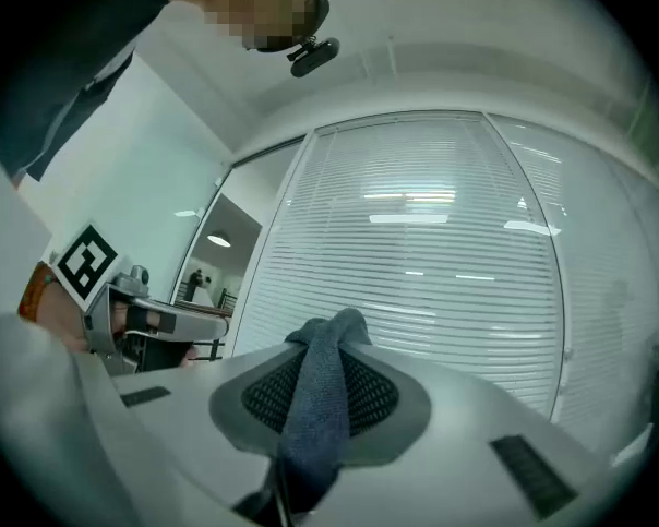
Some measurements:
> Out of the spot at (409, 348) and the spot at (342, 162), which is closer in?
The spot at (409, 348)
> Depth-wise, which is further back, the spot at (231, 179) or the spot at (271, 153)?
The spot at (231, 179)
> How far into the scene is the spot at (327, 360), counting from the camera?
About 9.1 cm
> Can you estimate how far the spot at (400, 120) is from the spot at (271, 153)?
About 99.9 cm
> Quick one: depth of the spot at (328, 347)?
About 9.5 cm
